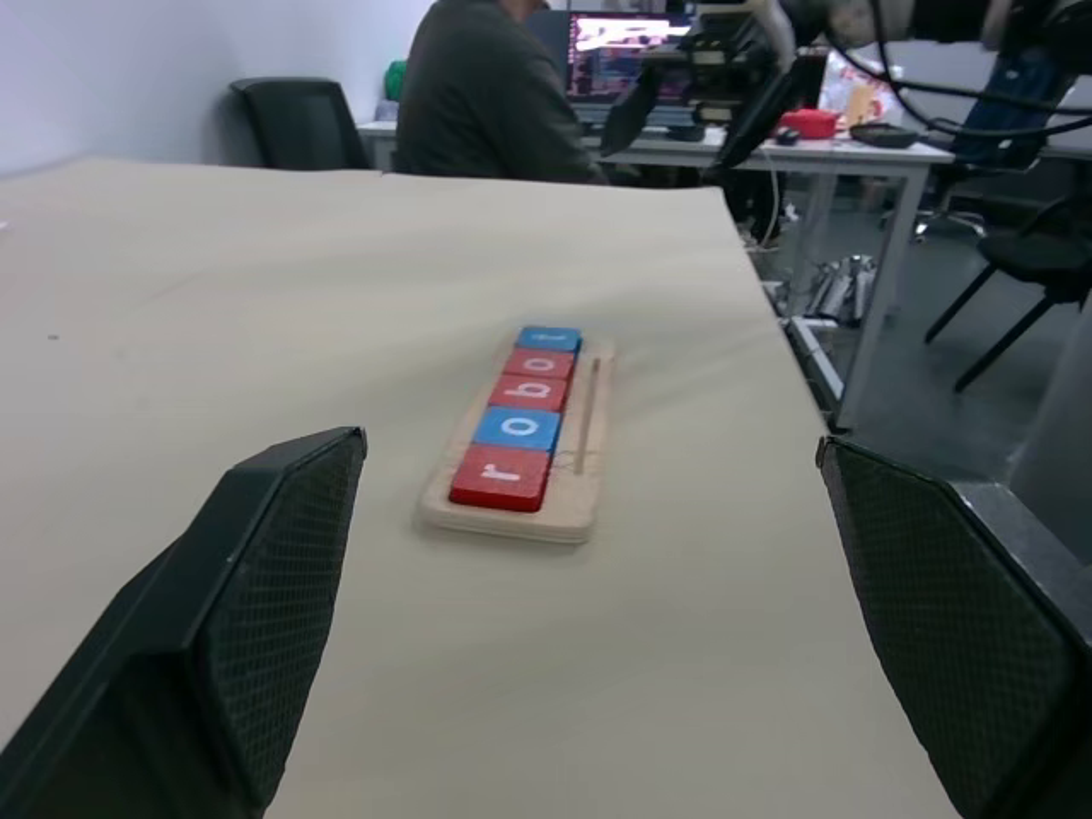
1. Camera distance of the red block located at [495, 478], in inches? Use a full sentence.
In this image, the depth of the red block located at [495, 478] is roughly 8.7 inches.
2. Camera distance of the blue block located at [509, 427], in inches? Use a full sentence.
In this image, the depth of the blue block located at [509, 427] is roughly 9.9 inches.
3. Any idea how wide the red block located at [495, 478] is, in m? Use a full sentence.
A gripper closing on the red block located at [495, 478] needs an opening of about 0.030 metres.
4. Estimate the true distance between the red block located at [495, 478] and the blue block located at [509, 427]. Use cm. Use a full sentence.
The segment joining the red block located at [495, 478] and the blue block located at [509, 427] has a length of 3.3 centimetres.
